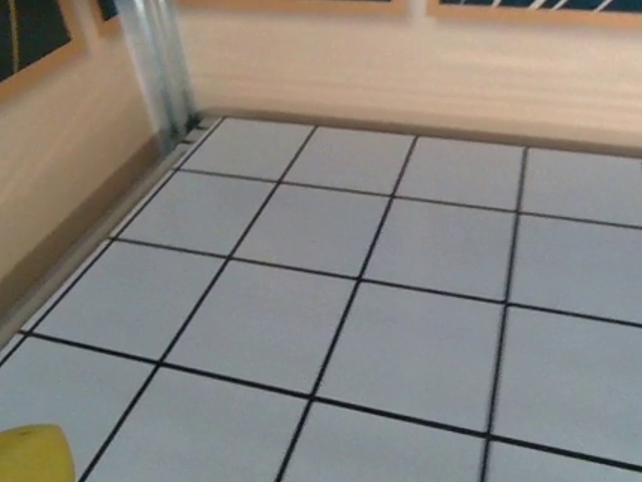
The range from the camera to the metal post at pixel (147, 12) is 562 millimetres.
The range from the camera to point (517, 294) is 385 millimetres.
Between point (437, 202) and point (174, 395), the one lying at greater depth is point (437, 202).
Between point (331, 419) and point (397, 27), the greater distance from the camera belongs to point (397, 27).
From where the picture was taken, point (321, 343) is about 369 millimetres away.
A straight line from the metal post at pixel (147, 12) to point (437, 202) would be 329 millimetres long.
